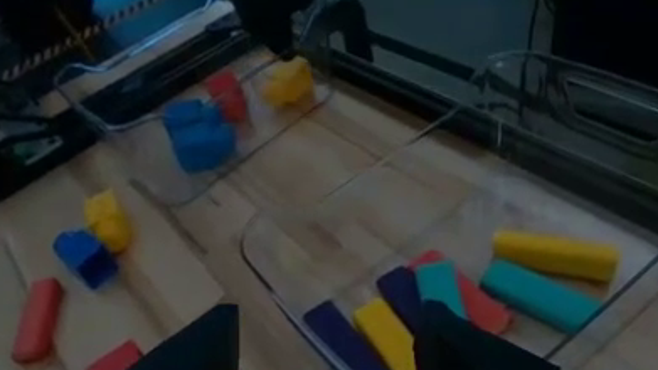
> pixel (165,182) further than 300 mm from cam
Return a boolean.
true
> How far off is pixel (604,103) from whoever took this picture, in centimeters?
approximately 39.0 cm
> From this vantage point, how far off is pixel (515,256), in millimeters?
approximately 382 mm
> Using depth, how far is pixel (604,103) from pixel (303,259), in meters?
approximately 0.240 m
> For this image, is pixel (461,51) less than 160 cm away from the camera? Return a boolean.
false
